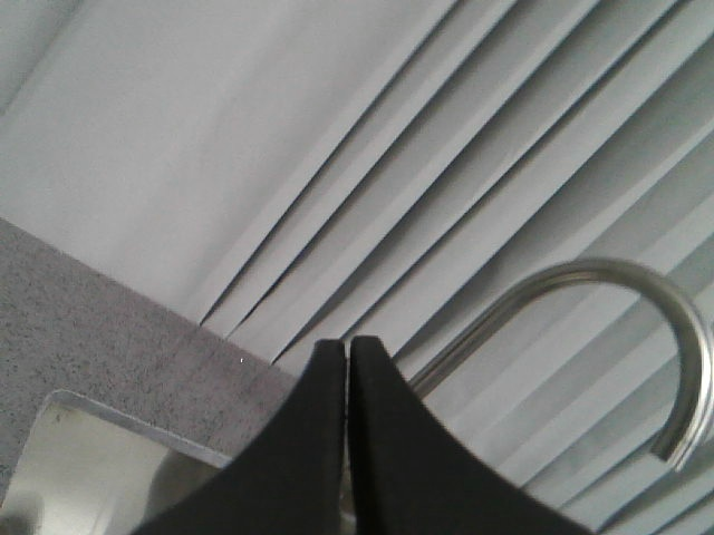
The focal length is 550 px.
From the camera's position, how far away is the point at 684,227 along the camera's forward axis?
64.0 cm

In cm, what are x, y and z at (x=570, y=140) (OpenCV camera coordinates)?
(23.8, -11.0, 59.5)

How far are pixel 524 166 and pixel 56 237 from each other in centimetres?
50.4

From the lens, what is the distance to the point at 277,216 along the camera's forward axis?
1.999 feet

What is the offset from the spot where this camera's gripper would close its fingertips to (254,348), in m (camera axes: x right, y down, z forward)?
(-0.116, 0.101, 0.565)

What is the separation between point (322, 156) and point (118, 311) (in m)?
0.27

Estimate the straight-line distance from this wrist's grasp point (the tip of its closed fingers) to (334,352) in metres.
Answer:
0.01

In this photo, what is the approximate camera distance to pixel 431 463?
74 mm

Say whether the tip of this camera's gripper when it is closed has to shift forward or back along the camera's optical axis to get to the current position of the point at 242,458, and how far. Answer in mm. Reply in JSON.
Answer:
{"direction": "back", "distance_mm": 47}

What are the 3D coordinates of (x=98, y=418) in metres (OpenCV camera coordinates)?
(-0.205, 0.144, 0.454)

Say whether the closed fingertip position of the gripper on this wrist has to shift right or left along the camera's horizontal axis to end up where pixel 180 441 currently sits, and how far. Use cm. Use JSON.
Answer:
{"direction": "left", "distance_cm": 15.4}

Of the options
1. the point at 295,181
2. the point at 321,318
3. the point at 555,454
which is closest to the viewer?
the point at 295,181

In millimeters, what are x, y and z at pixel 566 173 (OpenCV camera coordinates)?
(238, -76, 607)

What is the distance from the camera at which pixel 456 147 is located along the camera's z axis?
0.59 meters

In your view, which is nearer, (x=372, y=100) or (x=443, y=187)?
(x=372, y=100)

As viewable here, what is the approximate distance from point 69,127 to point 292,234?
9.69 inches

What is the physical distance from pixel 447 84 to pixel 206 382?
1.312 feet

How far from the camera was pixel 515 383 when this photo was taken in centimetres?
79.7

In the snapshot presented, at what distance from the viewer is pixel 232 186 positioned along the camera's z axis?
589 mm

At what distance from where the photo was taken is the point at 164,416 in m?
0.51

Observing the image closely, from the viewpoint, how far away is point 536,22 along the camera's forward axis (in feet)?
1.80

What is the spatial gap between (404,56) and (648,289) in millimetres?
309

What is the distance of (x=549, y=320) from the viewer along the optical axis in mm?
714

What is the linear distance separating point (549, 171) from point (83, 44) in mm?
484

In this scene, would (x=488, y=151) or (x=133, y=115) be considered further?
(x=488, y=151)

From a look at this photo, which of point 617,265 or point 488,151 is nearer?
point 617,265

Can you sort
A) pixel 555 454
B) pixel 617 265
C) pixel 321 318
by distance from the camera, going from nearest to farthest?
pixel 617 265, pixel 321 318, pixel 555 454
